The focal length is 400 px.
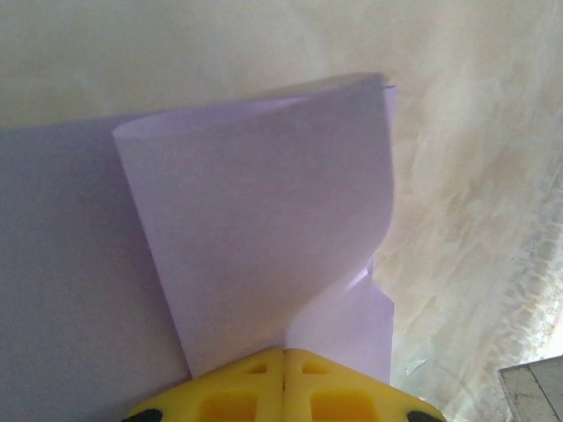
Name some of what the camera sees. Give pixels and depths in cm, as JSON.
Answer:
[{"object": "paper", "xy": [257, 232], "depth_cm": 7.7}]

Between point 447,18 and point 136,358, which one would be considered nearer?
point 136,358

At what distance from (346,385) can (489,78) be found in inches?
4.03

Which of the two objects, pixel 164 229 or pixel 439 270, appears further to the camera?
pixel 439 270

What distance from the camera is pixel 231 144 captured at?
0.219 ft

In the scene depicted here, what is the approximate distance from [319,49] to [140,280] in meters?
0.051

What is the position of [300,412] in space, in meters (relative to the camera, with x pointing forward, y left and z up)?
(0.063, -0.003, -0.033)

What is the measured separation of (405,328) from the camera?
13.7 centimetres

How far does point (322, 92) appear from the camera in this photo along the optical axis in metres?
0.076

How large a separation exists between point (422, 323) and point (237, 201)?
4.16 inches

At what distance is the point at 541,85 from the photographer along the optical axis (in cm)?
15.3

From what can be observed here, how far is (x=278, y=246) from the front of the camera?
0.082m

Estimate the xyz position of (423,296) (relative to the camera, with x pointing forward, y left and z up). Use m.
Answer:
(0.139, -0.050, -0.030)

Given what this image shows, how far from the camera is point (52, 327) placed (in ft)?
0.180

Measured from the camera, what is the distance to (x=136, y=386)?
68mm

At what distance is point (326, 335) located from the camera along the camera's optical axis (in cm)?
10.4

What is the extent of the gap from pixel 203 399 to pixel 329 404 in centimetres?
2.3

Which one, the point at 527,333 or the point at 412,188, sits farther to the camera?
the point at 527,333
